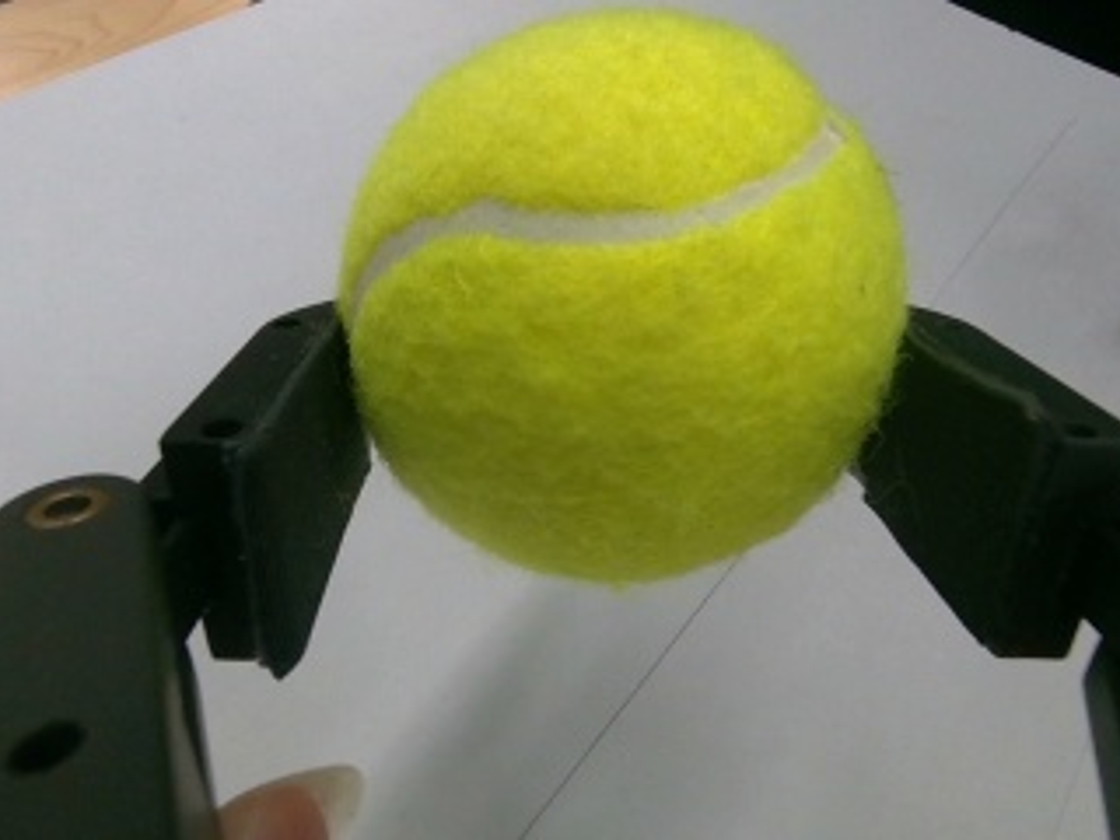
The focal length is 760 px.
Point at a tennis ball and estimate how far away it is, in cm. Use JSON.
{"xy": [624, 288], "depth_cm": 5.9}
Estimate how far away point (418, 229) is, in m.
0.065
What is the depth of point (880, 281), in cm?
6.8
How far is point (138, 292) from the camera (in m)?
0.229
